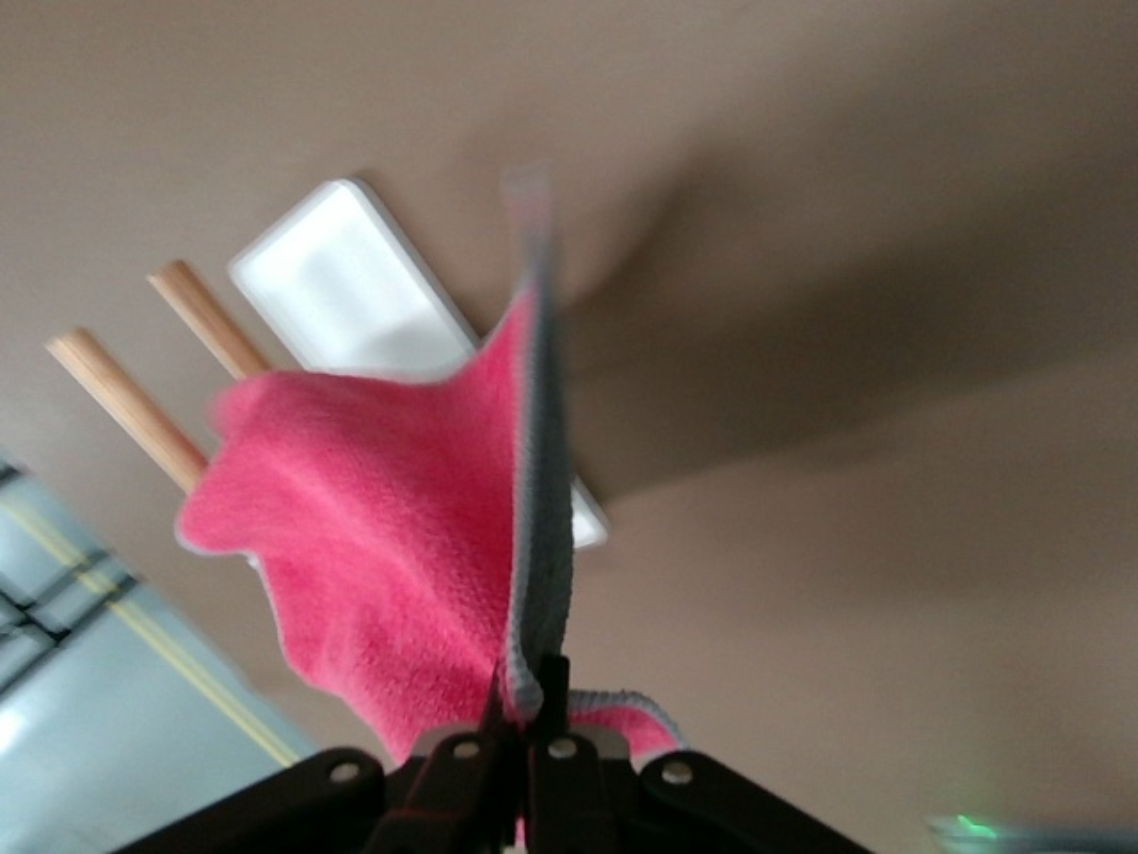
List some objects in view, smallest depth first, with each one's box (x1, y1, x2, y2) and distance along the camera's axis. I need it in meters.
wooden stick: [149, 260, 270, 379]; 0.264 m
wooden stick: [46, 327, 206, 493]; 0.266 m
white rectangular tray: [229, 180, 606, 548]; 0.356 m

